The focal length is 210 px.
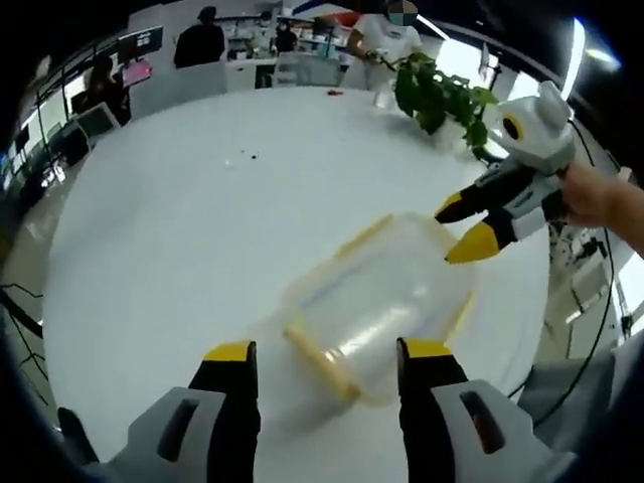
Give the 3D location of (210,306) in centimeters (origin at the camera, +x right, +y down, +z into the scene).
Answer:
(-11.6, 6.3, 18.3)

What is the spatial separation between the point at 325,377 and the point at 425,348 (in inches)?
4.52

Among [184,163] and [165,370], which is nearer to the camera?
[165,370]

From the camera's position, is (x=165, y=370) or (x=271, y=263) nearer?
(x=165, y=370)

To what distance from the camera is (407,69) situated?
17.80 inches

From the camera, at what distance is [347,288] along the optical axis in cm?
22.4

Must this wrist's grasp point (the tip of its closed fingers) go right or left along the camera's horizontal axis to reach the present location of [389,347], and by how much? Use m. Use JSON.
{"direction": "right", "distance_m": 0.065}

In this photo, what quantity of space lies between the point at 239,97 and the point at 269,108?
0.701ft

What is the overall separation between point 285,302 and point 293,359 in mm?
58

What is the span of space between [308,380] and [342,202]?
23.6cm

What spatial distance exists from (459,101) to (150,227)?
76.2cm

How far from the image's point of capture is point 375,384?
0.537 feet

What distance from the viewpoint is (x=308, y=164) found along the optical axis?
35.7 cm

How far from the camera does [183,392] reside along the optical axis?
0.049 m

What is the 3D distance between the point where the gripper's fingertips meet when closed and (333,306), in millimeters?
86

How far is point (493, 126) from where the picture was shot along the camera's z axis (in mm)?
3068

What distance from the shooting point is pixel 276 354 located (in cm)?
16.9

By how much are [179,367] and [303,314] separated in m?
0.138

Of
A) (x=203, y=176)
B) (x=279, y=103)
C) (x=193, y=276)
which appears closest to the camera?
(x=193, y=276)

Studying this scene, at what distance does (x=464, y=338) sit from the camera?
202mm

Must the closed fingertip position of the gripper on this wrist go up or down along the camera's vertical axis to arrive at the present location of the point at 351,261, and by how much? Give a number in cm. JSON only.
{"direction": "up", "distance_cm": 2.9}

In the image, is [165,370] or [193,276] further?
[193,276]

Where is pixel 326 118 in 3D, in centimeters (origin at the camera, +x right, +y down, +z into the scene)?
(-0.2, -35.1, 53.2)

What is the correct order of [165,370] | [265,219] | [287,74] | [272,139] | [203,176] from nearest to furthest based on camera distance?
[165,370], [265,219], [203,176], [272,139], [287,74]

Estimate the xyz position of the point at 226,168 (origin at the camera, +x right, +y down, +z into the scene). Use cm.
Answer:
(-16.9, -12.5, 31.7)

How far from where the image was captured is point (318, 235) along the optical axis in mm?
262

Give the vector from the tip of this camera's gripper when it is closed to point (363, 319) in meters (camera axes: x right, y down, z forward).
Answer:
(0.039, 0.027, 0.080)
